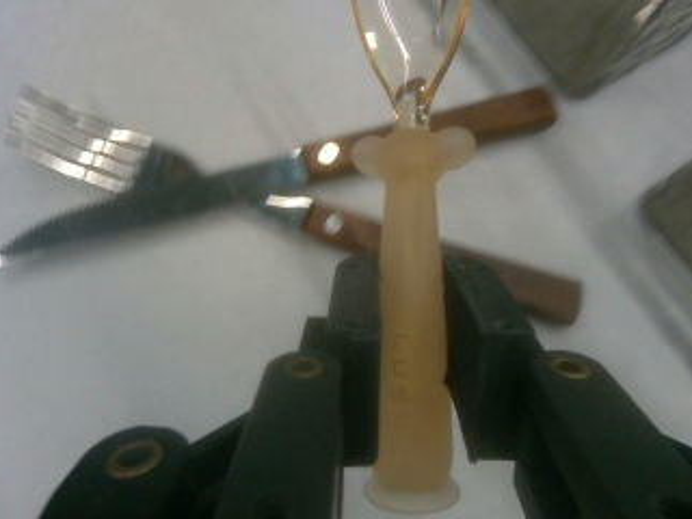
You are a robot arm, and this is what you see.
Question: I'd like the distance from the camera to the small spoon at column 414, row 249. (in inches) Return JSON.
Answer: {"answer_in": 3.2}

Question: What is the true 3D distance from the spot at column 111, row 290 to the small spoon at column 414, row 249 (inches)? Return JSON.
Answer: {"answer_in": 5.0}

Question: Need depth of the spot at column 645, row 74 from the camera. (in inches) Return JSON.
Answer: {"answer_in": 7.3}

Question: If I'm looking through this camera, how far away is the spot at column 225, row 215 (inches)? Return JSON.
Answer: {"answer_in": 6.7}

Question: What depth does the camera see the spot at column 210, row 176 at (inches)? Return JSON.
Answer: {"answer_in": 6.6}

